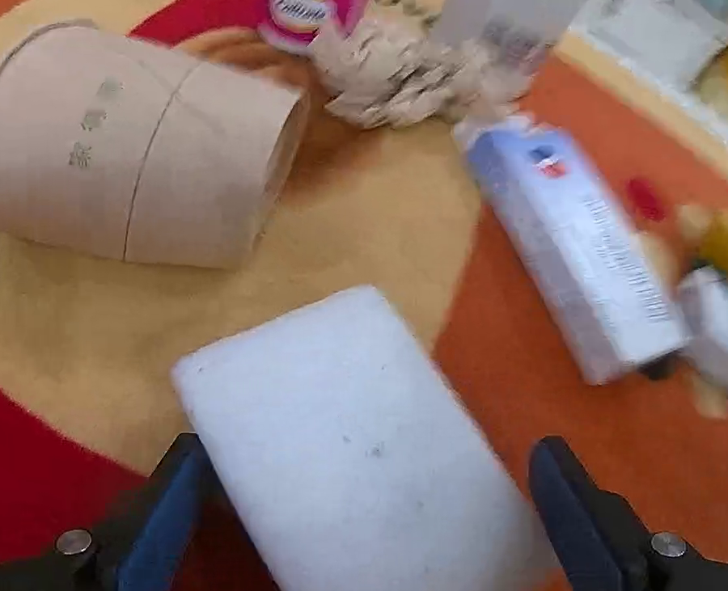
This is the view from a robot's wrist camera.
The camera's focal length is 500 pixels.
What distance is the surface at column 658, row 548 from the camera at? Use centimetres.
6.7 cm.

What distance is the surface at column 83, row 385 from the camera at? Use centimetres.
12.0 cm.

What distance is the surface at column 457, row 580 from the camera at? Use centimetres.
9.2 cm.

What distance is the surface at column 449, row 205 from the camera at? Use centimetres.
19.2 cm.

